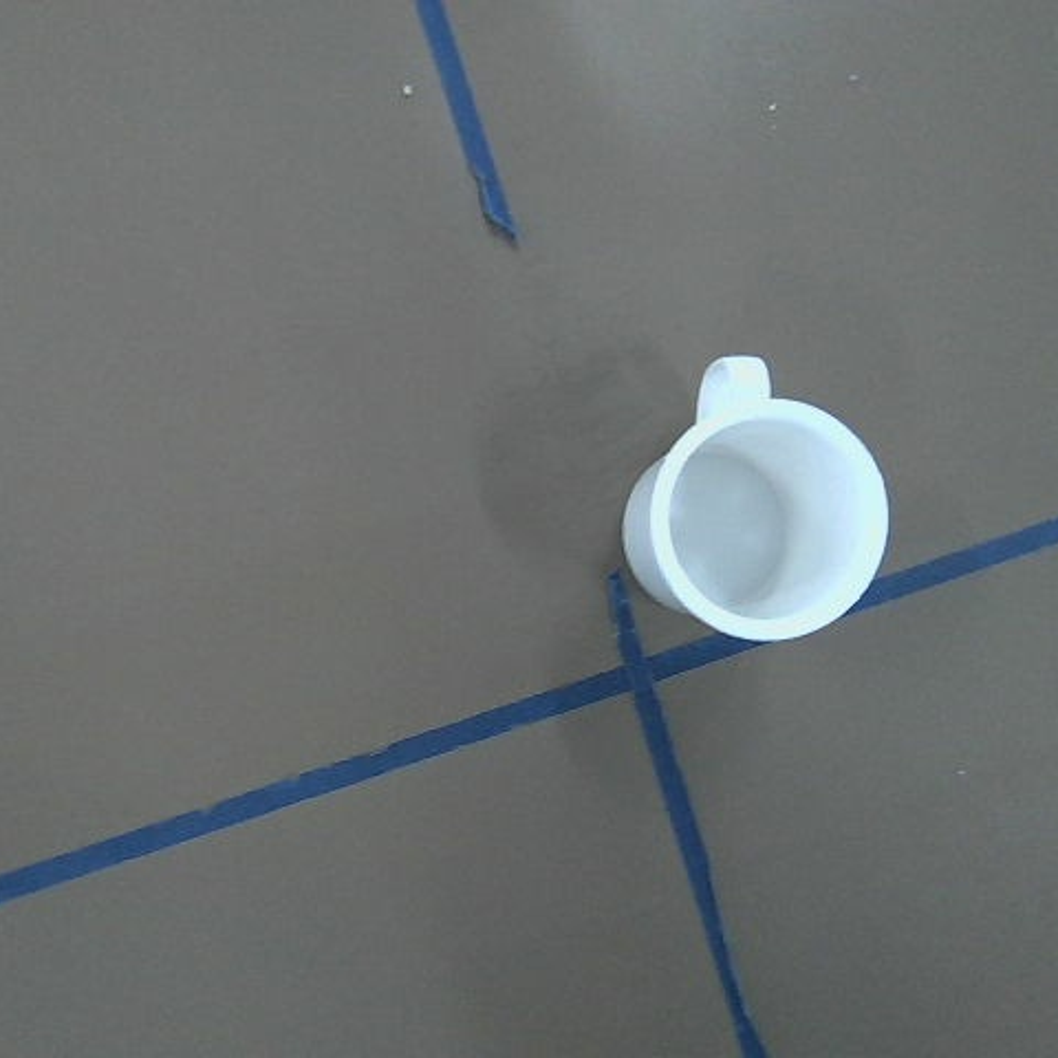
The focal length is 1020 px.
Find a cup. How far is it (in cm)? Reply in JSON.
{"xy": [757, 523], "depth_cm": 39.8}
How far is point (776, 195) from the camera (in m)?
0.42
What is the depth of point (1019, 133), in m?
0.43
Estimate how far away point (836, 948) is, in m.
0.40
